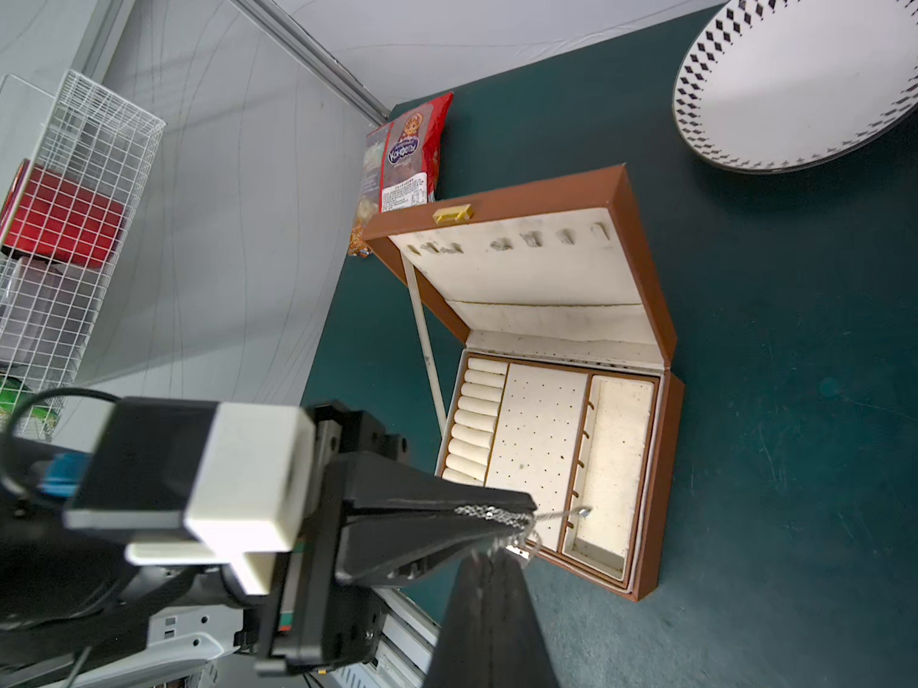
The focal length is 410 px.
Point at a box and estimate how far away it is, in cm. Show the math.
Location: (530, 259)
Edges: (491, 191), (612, 591)
Apparent size = sqrt((612 - 491)^2 + (591 - 191)^2) = 418 px
Real size: about 29.4 cm
Distance from the camera = focal length * real size / apparent size = 410 * 29.4 / 418 = 28.8 cm
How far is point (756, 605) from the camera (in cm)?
31.2
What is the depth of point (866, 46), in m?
0.364
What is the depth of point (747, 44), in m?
0.419
